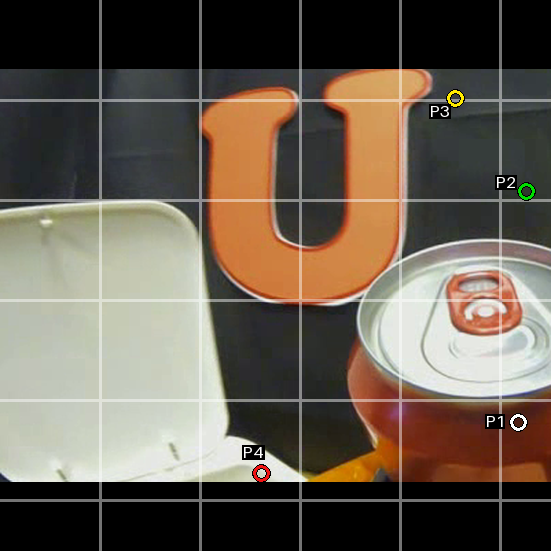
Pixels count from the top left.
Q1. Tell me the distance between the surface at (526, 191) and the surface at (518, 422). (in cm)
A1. approx. 36.8 cm

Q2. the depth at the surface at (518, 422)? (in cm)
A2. approx. 6.9 cm

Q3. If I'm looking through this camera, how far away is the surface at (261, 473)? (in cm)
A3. approx. 27.1 cm

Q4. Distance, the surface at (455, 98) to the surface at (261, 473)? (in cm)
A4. approx. 41.9 cm

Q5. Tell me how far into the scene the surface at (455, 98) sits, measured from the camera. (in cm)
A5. approx. 39.2 cm

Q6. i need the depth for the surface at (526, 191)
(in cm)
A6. approx. 35.8 cm

